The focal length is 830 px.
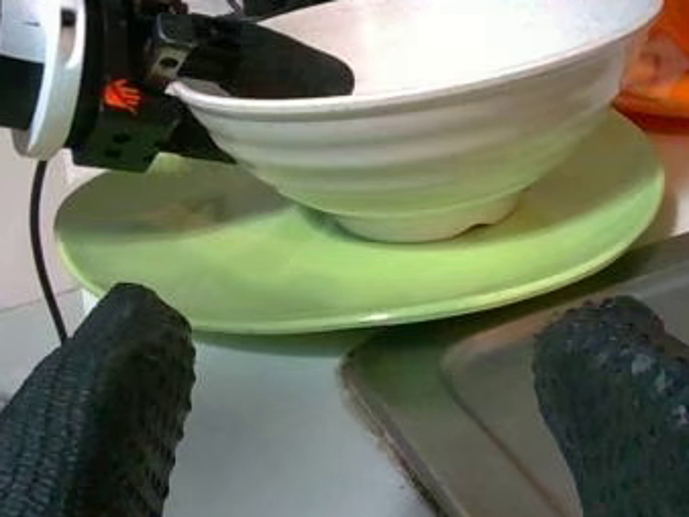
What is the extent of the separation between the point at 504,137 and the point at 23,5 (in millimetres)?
151

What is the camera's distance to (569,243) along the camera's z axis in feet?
0.803

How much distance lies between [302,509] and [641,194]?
14.7 centimetres

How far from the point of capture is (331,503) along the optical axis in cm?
18.7

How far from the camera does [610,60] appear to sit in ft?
0.705

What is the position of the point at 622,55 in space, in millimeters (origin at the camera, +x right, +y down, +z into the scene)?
(74, -54, 219)

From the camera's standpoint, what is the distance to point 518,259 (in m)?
0.245

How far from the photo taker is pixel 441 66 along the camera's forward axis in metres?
0.322

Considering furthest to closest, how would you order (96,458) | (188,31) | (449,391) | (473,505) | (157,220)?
1. (157,220)
2. (188,31)
3. (449,391)
4. (473,505)
5. (96,458)

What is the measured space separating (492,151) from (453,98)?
0.026 meters

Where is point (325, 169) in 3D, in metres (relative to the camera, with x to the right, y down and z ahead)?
(-0.006, -0.025, 0.226)

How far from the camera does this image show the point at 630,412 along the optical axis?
0.265 ft

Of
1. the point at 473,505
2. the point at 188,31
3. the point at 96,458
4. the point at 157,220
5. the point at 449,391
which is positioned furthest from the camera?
the point at 157,220

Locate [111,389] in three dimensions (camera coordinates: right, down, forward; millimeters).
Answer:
(-22, 12, 75)

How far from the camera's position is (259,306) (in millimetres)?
241

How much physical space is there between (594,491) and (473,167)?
0.473 ft

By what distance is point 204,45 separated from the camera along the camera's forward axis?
0.846 ft

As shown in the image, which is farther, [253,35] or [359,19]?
[359,19]

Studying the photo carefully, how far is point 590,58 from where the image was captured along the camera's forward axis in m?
0.206

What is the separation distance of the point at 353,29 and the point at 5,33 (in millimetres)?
140

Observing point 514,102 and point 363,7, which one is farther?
point 363,7

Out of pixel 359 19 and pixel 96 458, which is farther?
pixel 359 19
